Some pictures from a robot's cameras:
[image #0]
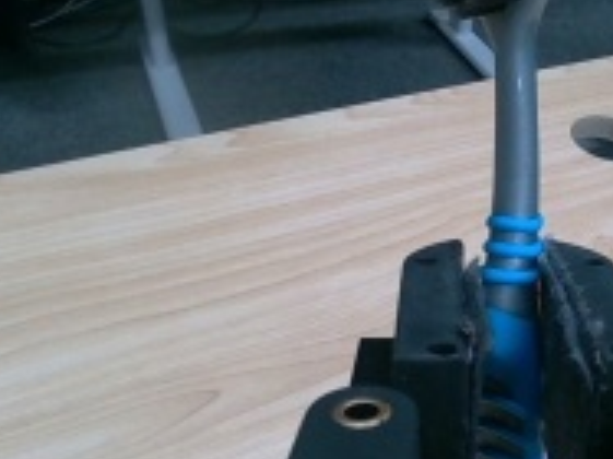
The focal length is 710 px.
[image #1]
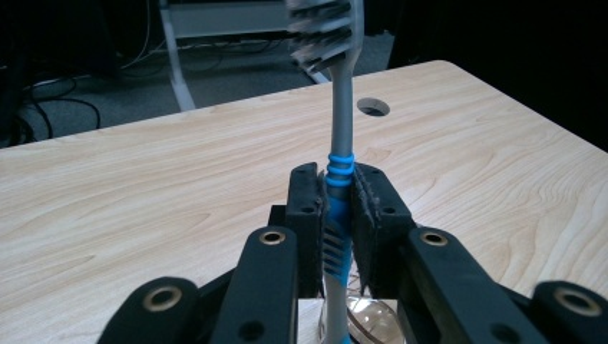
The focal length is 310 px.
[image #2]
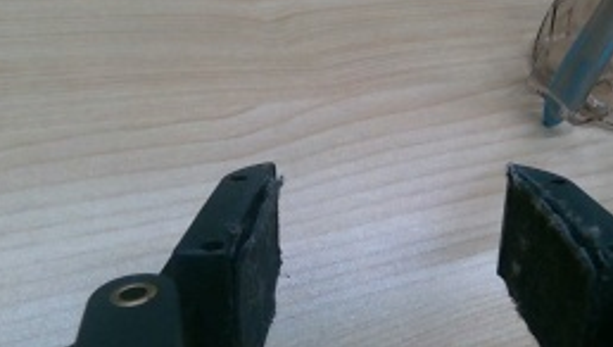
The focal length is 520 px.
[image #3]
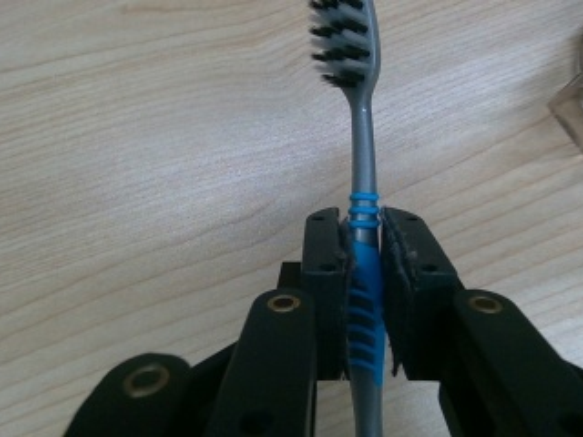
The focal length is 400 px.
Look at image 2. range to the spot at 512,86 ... 21.2 cm.
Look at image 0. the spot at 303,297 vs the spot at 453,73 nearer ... The spot at 303,297.
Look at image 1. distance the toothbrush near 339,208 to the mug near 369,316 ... 17.2 cm.
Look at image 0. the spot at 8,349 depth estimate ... 31.7 cm.
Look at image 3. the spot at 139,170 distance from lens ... 15.2 cm.
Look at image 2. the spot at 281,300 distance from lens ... 14.6 cm.
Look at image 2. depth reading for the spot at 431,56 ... 21.8 cm.
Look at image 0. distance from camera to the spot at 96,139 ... 154.6 cm.
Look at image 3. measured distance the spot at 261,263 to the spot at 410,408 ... 7.1 cm.
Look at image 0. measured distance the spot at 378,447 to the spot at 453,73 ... 176.3 cm.
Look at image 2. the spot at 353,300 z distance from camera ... 14.8 cm.
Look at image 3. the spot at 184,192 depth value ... 14.9 cm.
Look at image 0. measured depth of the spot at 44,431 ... 28.8 cm.
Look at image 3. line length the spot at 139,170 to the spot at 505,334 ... 13.4 cm.
